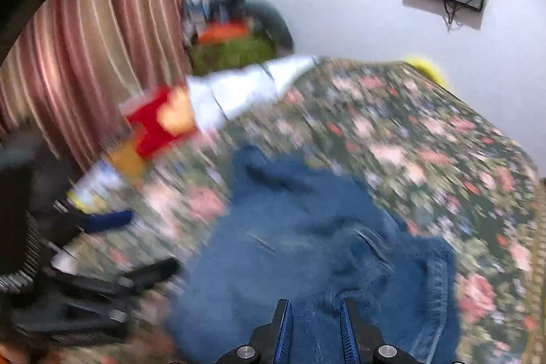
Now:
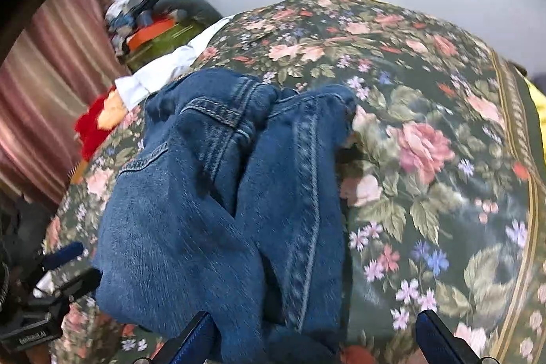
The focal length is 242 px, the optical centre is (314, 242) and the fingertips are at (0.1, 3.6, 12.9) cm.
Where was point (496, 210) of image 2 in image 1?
[506, 350]
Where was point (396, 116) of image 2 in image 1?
[466, 266]
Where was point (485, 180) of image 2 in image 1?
[506, 328]
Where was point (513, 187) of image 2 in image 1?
[521, 335]
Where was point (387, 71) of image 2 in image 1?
[468, 218]
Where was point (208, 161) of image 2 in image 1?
[363, 284]
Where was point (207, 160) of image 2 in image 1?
[362, 283]
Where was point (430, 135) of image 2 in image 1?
[484, 288]
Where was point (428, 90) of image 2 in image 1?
[491, 242]
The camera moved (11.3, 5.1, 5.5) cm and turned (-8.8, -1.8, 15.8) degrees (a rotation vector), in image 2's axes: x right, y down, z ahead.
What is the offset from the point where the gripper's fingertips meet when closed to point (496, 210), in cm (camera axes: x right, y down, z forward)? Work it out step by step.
Match in image 1: (506, 350)
Lens distortion: too large to triangulate
Depth by eye ≈ 13.7 cm
Right of the camera ≈ 13.0 cm
Down from the camera ≈ -2.2 cm
From the fingertips = (right, down, depth) − fingertips = (13.0, -2.2, 13.7) − (0.1, 3.6, 12.9) = (12.9, -5.8, 0.8) cm
Between the fingers? no
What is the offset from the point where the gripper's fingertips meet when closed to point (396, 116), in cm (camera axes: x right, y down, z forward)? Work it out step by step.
Match in image 1: (466, 266)
Lens distortion: too large to triangulate
Depth by eye ≈ 18.2 cm
Right of the camera ≈ 7.2 cm
Down from the camera ≈ -11.0 cm
From the fingertips = (right, down, depth) − fingertips = (7.2, -11.0, 18.2) − (0.1, 3.6, 12.9) = (7.1, -14.6, 5.3) cm
Between the fingers? no
